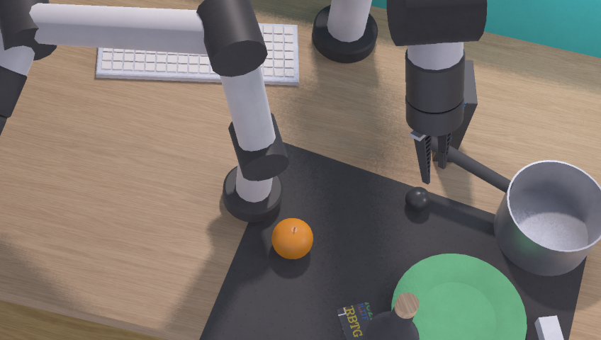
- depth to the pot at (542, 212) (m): 1.84
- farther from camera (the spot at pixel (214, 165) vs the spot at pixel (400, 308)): spot at pixel (214, 165)
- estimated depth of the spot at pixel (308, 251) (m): 1.73
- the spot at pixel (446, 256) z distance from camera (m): 1.77
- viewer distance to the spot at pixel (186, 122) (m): 1.87
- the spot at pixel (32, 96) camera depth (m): 1.87
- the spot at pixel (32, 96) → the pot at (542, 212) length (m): 0.90
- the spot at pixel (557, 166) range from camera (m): 1.80
